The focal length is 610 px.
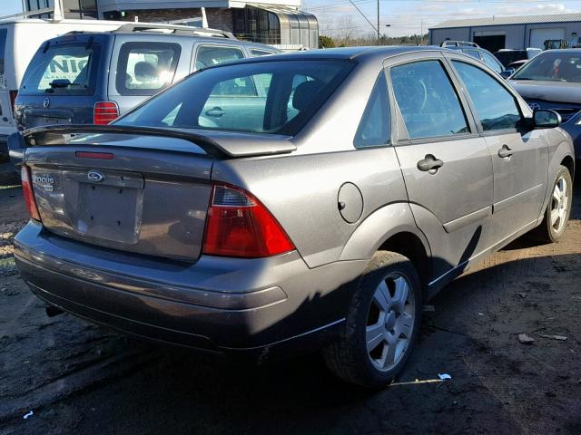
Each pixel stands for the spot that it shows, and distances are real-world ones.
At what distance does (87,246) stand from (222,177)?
34.4 inches

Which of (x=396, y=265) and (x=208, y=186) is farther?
(x=396, y=265)

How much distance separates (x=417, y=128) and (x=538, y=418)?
1620mm

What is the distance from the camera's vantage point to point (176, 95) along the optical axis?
380 cm

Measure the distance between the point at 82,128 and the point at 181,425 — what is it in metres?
1.51

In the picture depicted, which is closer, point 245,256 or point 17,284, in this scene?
point 245,256

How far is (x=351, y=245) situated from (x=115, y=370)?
1.59m

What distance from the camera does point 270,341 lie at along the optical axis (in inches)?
99.3

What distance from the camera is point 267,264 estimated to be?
8.02ft

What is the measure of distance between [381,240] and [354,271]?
24cm

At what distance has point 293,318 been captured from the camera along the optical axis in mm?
2557

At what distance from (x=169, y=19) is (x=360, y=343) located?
86.9 feet

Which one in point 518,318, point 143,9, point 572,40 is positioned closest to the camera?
point 518,318

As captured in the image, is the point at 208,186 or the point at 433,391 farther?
the point at 433,391

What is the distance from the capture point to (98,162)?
2.73m

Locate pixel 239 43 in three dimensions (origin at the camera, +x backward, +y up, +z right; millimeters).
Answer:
(-7871, 2244, -662)

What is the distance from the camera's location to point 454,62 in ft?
13.2

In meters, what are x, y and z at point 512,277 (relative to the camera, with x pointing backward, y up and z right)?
(-4.65, -0.46, 1.69)

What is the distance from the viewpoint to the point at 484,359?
11.2ft

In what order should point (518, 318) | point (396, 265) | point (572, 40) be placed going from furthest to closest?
point (572, 40), point (518, 318), point (396, 265)

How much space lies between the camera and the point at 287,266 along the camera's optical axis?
249 cm

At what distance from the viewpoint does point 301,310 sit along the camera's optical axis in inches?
101

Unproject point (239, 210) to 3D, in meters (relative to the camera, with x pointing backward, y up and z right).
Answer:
(-2.44, 0.03, -0.20)
